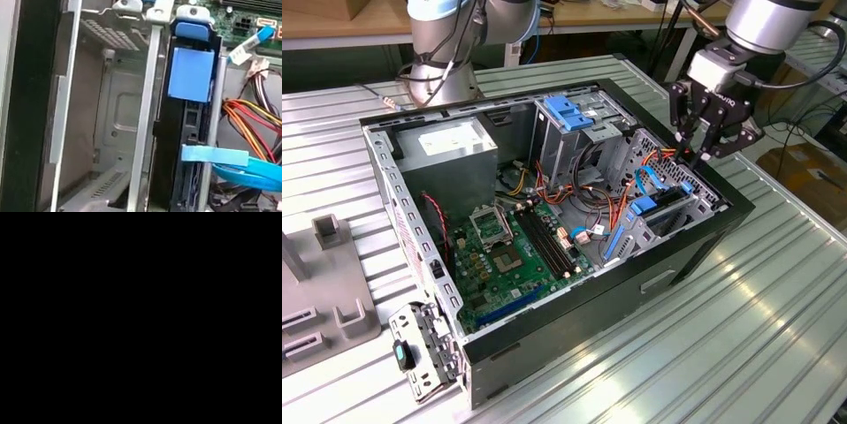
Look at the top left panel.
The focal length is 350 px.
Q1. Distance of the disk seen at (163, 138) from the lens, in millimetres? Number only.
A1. 188

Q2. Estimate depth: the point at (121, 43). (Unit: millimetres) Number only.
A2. 292

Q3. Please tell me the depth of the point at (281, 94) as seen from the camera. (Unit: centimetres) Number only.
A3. 32.0

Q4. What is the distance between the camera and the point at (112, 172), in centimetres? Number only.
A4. 32.2

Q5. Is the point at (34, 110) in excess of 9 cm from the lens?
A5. Yes.

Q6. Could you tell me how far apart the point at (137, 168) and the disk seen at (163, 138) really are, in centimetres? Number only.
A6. 2.2

